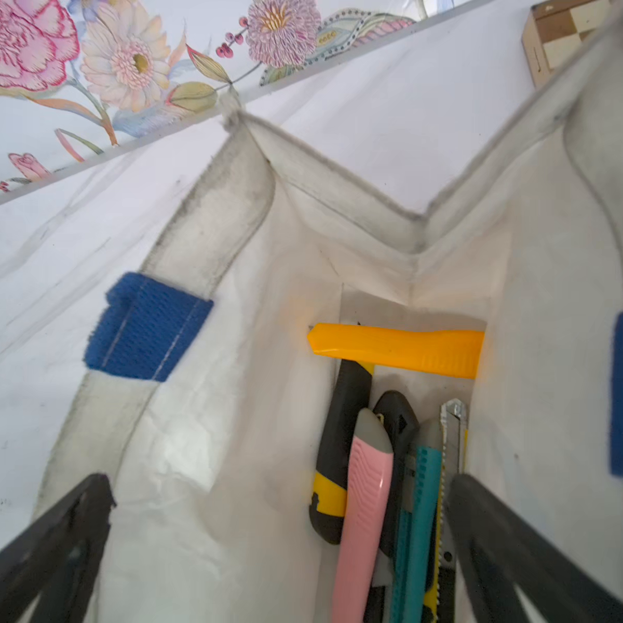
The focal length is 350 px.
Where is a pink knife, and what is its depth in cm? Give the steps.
Location: (369, 465)
Opposite edges: (344, 515), (383, 519)
Span in the image = √((383 − 344)² + (519 − 515)²) = 39 px
Actual span ≈ 2.8 cm
Distance = focal length × actual span / span in the image = 350 × 2.8 / 39 = 25.1 cm
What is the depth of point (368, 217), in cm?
10.9
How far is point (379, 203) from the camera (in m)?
0.10
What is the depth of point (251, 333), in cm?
16.7
